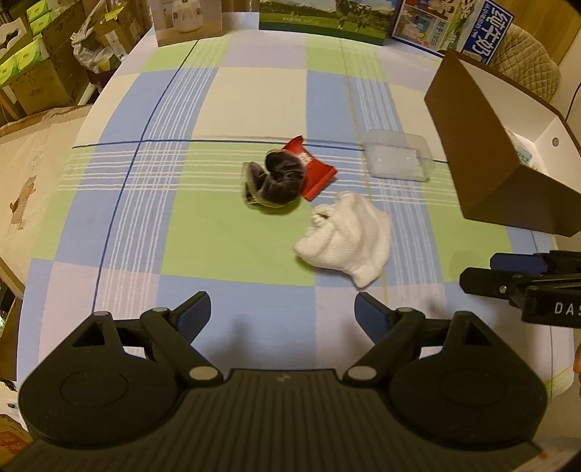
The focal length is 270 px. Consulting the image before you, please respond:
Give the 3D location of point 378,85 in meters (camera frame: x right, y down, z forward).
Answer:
(0.160, -0.247, 0.393)

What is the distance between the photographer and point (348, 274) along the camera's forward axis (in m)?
0.236

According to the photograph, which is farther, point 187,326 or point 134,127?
point 134,127

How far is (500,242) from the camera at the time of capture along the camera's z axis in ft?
0.928

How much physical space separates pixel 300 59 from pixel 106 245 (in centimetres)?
41.4

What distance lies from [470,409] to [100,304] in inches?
11.33

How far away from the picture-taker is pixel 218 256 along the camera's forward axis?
252 mm

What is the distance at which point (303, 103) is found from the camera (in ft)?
1.157

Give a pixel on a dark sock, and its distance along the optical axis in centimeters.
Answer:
(277, 181), 27.0 centimeters

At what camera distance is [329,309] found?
0.780 feet

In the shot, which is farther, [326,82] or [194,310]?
[326,82]

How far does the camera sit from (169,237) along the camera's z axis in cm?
25.6

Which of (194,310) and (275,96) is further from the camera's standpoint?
(275,96)

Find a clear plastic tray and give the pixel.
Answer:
[397, 159]

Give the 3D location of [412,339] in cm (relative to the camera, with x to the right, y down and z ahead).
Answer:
(4.3, 3.6, 7.8)

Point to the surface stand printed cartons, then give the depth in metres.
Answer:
(322, 18), 0.419 metres

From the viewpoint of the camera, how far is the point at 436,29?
42.5 centimetres

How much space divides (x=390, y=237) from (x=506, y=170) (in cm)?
15.5

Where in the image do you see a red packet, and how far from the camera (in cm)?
[312, 170], 28.0 cm

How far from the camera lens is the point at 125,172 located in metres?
0.285

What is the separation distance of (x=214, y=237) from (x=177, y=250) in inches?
1.53

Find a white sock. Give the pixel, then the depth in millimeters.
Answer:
(345,239), 215 millimeters

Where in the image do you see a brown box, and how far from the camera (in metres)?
(472, 145), 0.272 metres
